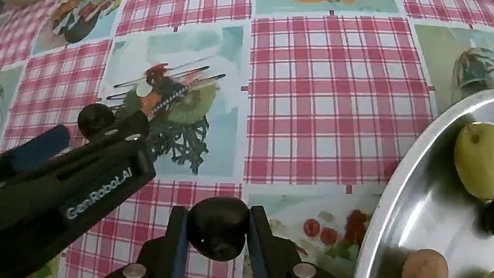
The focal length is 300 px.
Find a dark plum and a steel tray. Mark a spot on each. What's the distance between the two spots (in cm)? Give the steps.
Dark plum: pixel (220, 229), depth ≈ 10.9 cm
Steel tray: pixel (399, 194), depth ≈ 11.8 cm
Offset across the image ≈ 8.4 cm
Depth offset = 11.8 - 10.9 = 0.9 cm
Total distance = √(offset across the image² + depth offset²) = √(8.4² + 0.9²) = 8.4 cm
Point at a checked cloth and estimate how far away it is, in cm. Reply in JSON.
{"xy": [331, 77], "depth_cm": 18.1}
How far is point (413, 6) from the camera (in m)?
0.181
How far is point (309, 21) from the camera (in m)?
0.201
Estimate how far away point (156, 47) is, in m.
0.231
